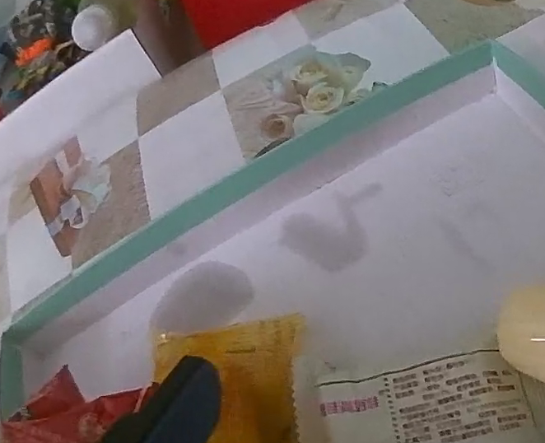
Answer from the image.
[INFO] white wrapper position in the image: (x=442, y=435)
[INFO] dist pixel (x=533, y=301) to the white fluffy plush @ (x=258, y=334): No white fluffy plush in this image.
